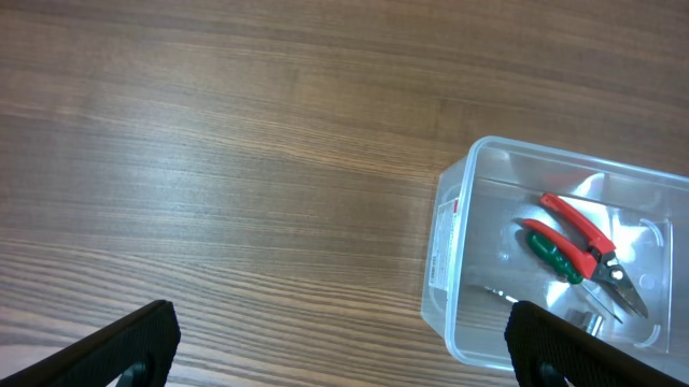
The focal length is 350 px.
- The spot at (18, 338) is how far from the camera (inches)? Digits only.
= 12.5
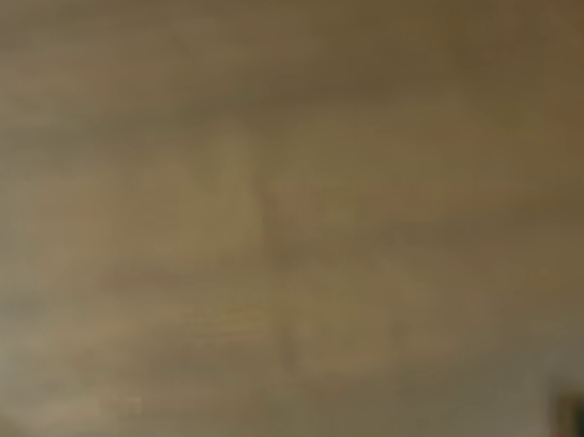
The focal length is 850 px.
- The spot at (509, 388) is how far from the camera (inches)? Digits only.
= 12.7
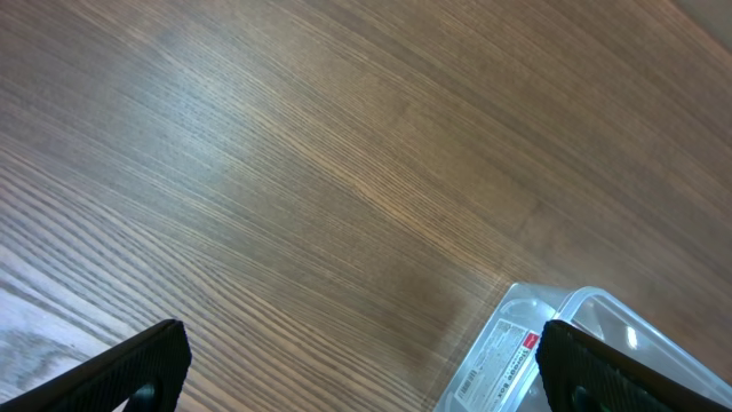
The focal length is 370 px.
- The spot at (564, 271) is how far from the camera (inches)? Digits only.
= 14.8
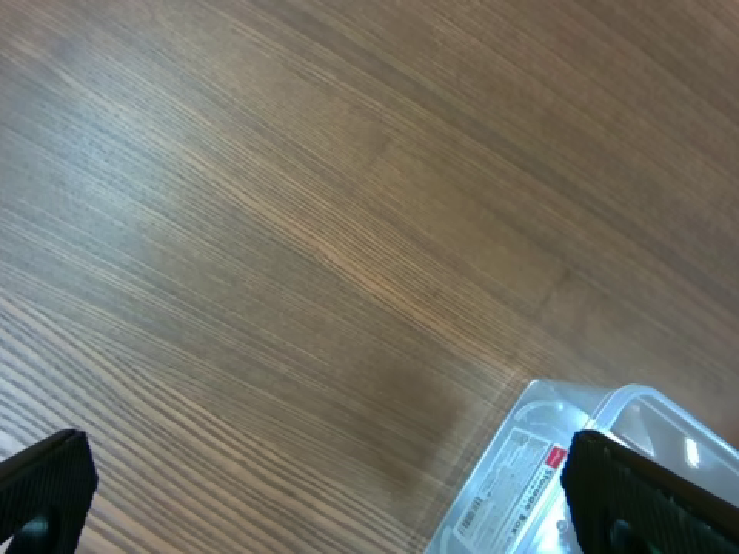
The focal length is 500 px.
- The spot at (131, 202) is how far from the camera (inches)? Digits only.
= 12.0
